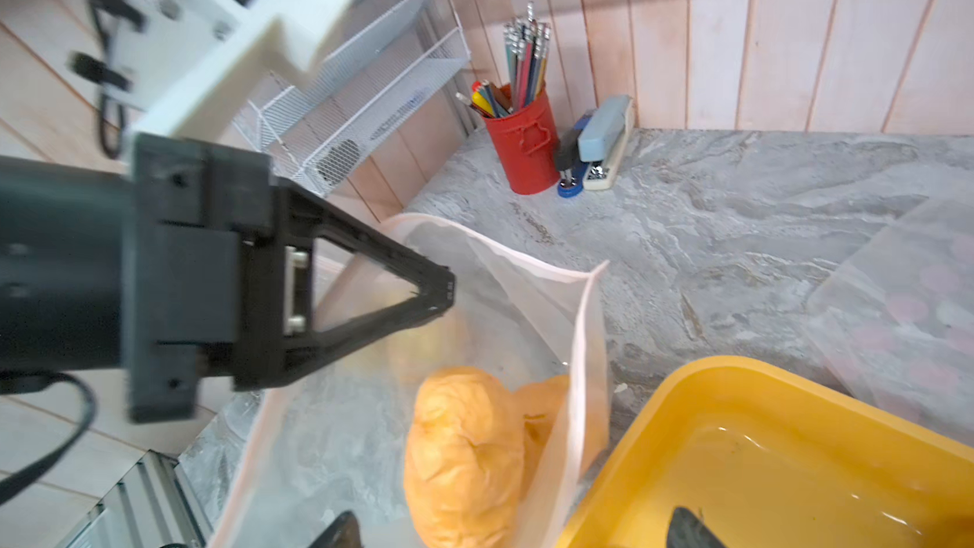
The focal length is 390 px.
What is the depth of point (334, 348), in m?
0.143
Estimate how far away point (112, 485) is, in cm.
53.5
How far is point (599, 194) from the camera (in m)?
0.534
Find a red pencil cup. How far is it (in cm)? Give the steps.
Pixel: (525, 135)
Edge pixels: (517, 112), (546, 188)
Apparent span = √((546 − 517)² + (188 − 112)²) = 81 px
Actual span ≈ 10.9 cm
Distance = focal length × actual span ÷ apparent span = 390 × 10.9 ÷ 81 = 52.5 cm
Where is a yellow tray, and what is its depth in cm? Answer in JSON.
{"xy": [831, 491], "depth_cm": 26.1}
